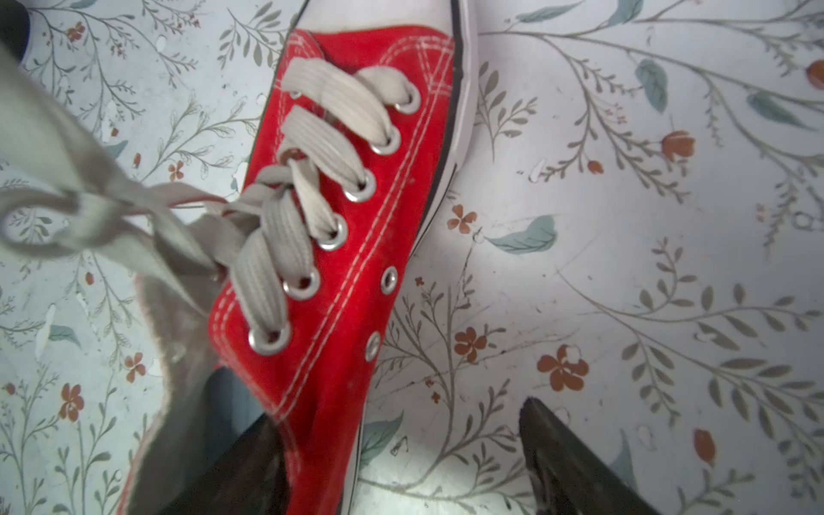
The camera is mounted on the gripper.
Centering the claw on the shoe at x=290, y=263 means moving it 3.2 cm to the left and 5.1 cm up.
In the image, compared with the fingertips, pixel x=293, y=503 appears lower.
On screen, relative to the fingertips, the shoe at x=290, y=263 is higher.
